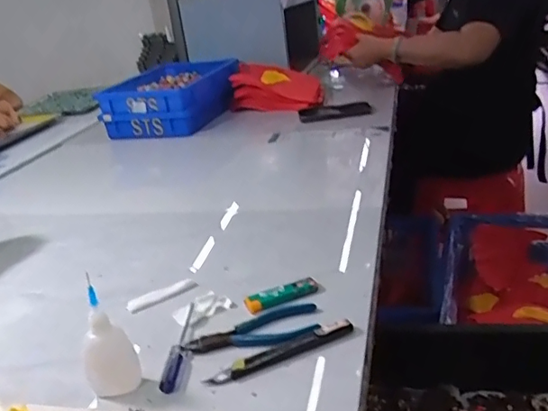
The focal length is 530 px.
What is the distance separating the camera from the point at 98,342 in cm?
44.5

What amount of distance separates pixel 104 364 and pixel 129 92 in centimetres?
95.5

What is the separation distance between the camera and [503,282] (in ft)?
4.621

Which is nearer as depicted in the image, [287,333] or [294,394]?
[294,394]

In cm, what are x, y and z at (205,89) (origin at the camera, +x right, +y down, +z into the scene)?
(-15.8, -27.0, 123.1)

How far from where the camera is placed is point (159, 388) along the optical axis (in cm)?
46.0

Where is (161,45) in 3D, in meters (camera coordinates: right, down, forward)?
(-0.429, -0.612, 2.023)

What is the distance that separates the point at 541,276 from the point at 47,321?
1263 mm

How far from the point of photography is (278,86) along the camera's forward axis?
1304 millimetres

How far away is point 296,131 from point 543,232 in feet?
2.389

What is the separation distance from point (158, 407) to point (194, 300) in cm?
14.4

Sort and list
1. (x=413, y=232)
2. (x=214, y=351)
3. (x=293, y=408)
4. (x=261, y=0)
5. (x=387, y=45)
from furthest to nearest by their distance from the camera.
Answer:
(x=413, y=232), (x=261, y=0), (x=387, y=45), (x=214, y=351), (x=293, y=408)

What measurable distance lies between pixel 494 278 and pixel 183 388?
1.147 m

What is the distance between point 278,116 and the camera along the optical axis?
1199 millimetres

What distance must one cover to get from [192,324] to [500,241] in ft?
3.508

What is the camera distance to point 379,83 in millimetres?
1763

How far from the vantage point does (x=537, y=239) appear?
1374 mm

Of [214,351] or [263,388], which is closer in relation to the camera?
[263,388]

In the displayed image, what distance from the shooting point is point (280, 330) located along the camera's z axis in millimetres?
504

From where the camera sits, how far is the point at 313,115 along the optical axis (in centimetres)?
122.0

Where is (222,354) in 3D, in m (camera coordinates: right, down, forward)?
(-0.048, 0.138, 0.490)

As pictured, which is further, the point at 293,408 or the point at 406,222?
the point at 406,222

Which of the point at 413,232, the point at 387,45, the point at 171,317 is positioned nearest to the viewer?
the point at 171,317
